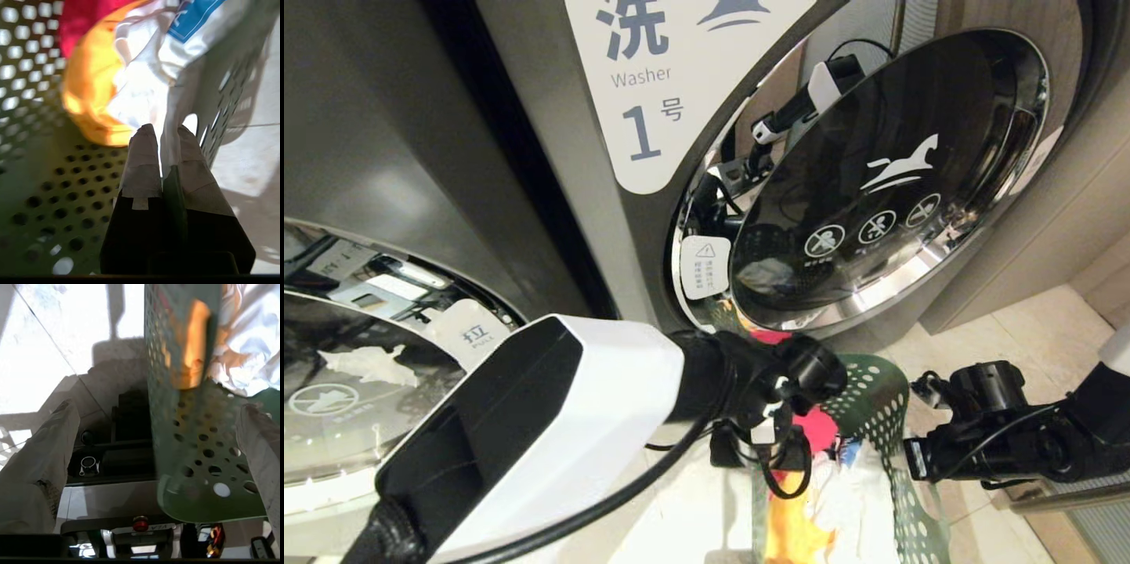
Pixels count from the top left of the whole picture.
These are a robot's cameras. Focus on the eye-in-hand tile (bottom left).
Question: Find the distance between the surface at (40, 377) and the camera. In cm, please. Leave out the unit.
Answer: 54.2

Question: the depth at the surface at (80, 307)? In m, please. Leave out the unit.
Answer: 0.459

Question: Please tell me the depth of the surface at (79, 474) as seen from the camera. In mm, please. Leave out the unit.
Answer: 389

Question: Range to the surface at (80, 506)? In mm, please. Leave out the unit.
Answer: 390

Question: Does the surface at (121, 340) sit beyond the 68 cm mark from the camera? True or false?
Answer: false

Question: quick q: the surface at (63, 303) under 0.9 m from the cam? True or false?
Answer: true

